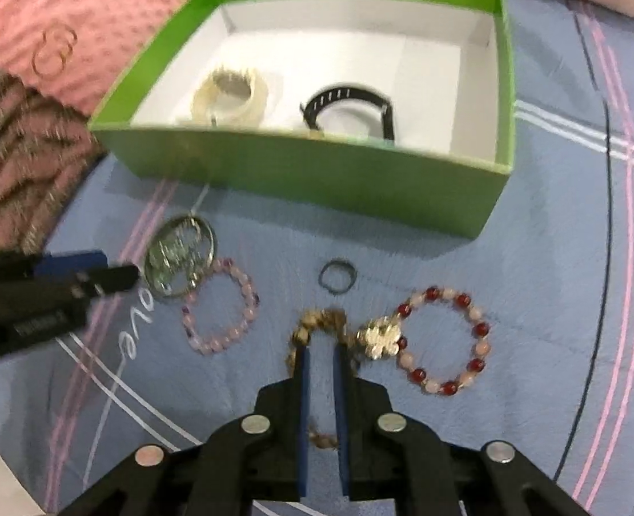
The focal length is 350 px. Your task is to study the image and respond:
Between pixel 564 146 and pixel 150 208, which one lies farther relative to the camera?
pixel 150 208

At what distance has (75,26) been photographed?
0.23 meters

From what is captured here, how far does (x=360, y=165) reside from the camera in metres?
0.17

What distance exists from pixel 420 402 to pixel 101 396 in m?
0.22

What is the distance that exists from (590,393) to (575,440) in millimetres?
30

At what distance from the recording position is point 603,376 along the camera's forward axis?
0.15m

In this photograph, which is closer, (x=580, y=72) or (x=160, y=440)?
(x=160, y=440)

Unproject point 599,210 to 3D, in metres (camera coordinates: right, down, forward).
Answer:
(0.200, -0.035, 0.189)

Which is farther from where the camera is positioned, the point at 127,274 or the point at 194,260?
the point at 194,260

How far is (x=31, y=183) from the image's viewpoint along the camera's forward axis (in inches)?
10.36

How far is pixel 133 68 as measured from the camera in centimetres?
23.0

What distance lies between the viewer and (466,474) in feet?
0.20

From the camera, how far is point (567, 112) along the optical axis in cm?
21.8

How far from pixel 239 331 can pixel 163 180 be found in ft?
0.49

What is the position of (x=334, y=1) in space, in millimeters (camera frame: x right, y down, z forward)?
(15, -240, 265)

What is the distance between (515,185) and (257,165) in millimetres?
170

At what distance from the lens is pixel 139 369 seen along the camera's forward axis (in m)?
0.21
